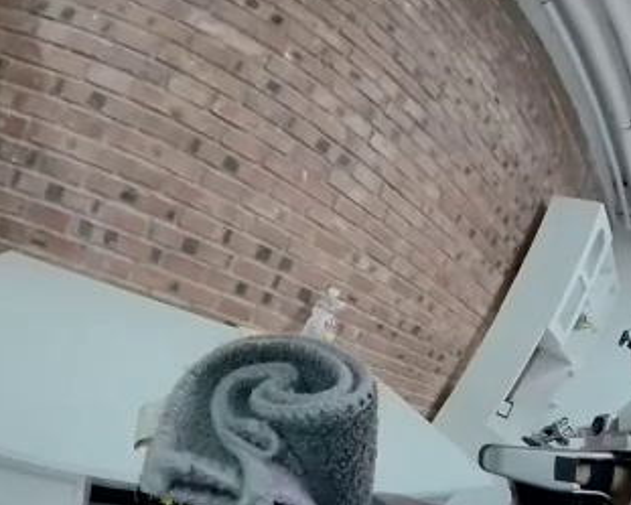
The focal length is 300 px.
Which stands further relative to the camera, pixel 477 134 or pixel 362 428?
pixel 477 134

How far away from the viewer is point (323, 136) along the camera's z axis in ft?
3.01

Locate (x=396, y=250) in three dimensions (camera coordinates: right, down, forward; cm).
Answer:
(28.9, -1.4, 109.8)

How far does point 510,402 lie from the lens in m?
1.48

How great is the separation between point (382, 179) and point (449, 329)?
76.1 centimetres

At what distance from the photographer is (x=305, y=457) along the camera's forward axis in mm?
63

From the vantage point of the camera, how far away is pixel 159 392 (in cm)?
38.6

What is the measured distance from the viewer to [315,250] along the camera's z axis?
0.96 metres

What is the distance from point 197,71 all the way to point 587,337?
225.3cm

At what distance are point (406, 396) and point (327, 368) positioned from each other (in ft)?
4.63

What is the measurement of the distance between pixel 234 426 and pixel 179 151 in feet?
2.69

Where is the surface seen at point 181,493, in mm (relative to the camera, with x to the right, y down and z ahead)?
(-33, 55, 54)

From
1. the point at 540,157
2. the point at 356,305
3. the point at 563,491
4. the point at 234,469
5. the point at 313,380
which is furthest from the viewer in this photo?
the point at 540,157

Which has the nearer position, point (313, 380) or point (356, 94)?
point (313, 380)

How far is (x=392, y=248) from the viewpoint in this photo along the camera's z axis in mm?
1088

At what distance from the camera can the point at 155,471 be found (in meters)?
0.06

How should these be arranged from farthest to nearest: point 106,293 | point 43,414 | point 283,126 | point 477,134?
point 477,134 → point 283,126 → point 106,293 → point 43,414

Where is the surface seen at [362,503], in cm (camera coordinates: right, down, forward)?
(1.3, 6.8, 6.4)

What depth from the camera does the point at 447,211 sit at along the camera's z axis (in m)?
1.18

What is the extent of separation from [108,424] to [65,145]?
0.69m

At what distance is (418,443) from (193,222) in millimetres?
801

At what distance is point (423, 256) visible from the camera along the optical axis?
115.9 cm

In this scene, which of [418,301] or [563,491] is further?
[418,301]
